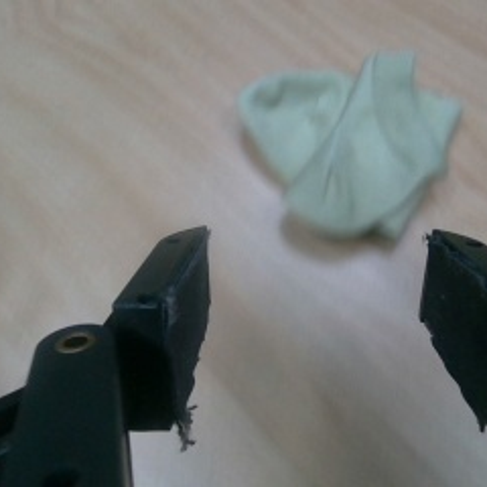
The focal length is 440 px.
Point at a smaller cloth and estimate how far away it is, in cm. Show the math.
Position in the image: (350, 136)
Endpoints: (272, 169), (451, 132)
Size in the image = sqrt((451 - 272)**2 + (169 - 132)**2) = 183 px
Actual size ~ 8.8 cm
Distance from the camera = focal length * actual size / size in the image = 440 * 8.8 / 183 = 21.2 cm
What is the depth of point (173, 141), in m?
0.21
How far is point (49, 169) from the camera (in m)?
0.21
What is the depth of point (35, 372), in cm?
6.2
